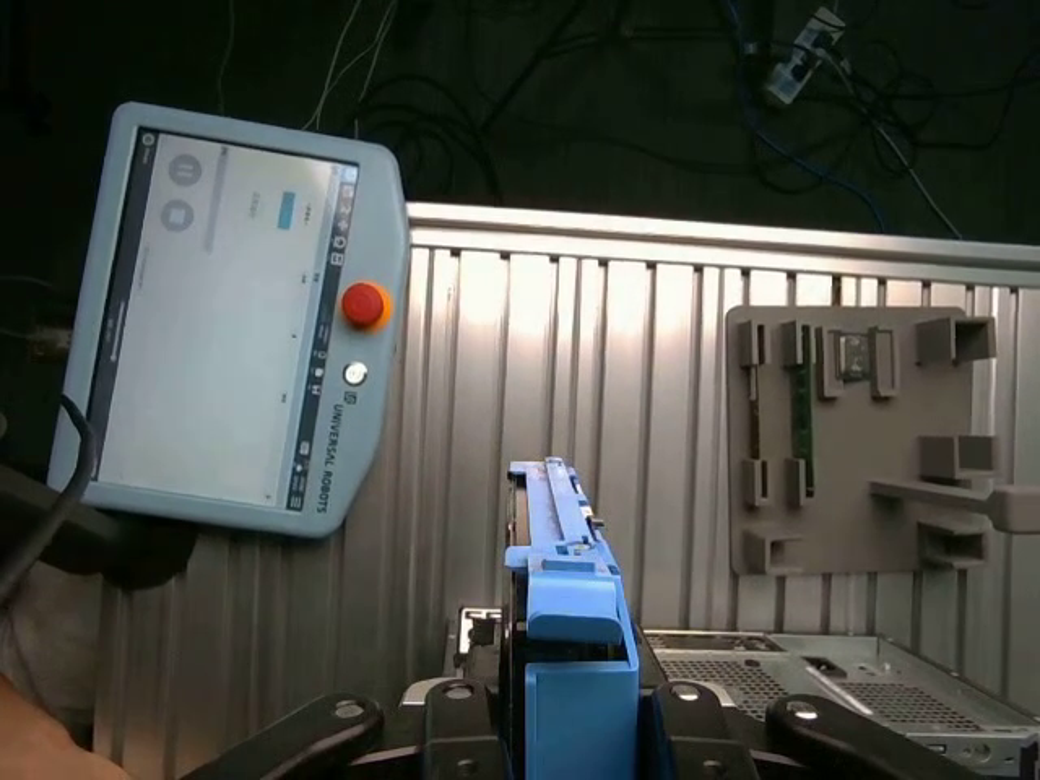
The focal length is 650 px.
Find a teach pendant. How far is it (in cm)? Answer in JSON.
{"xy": [229, 317], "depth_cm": 47.1}
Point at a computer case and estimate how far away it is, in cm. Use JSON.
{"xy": [819, 673], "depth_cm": 42.8}
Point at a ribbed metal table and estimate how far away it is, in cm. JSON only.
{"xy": [537, 324], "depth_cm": 51.5}
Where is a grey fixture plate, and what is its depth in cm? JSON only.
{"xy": [852, 439], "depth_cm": 52.1}
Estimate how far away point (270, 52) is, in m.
1.33
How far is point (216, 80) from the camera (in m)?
1.32
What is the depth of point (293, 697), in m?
0.49
